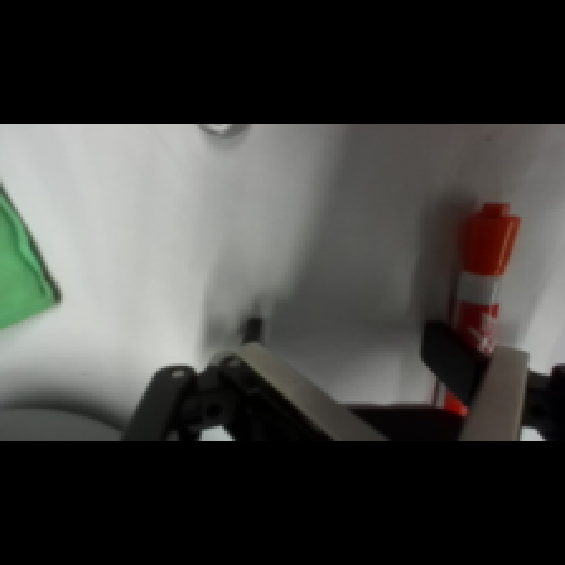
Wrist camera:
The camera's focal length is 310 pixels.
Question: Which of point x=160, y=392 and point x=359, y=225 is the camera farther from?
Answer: point x=359, y=225

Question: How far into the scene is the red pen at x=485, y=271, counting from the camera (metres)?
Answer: 0.121

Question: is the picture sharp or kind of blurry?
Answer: it's kind of blurry, with soft edges all over.

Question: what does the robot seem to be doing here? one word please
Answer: grasping

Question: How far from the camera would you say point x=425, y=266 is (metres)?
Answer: 0.140

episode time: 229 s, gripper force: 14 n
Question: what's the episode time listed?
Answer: the episode time is 229 s.

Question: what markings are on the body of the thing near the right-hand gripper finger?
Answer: it has a pale band around it and some whitish markings below that.

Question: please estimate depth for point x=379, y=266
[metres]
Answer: 0.140

